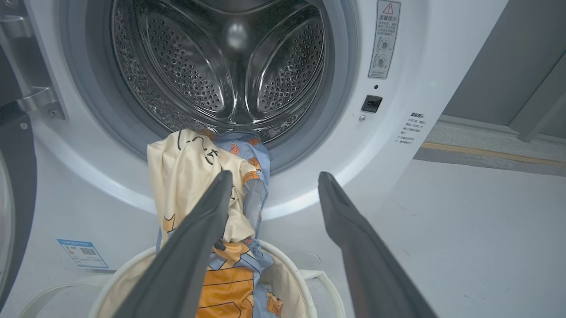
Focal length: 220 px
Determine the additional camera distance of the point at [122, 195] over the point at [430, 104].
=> Approx. 5.7 centimetres.
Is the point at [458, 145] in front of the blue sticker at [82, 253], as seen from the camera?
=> No.
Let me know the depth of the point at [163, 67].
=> Approx. 55.6 centimetres.
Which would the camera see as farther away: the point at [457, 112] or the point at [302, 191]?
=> The point at [457, 112].
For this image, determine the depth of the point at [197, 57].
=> Approx. 57.0 centimetres.
